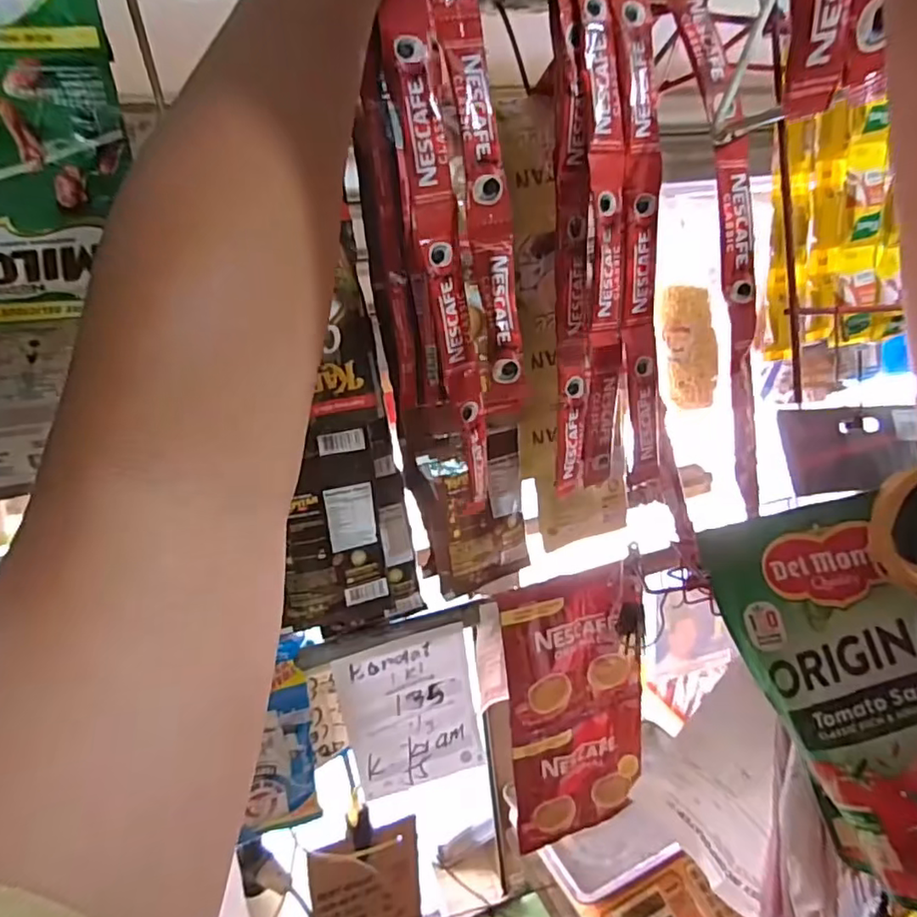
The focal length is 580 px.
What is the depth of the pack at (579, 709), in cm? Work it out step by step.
Edge pixels: (566, 575), (590, 827)
Physical size ≈ 23.2 cm
Size in the image = √((590 - 566)² + (827 - 575)²) = 253 px
Distance from the camera = focal length · physical size / size in the image = 580 · 23.2 / 253 = 53.2 cm
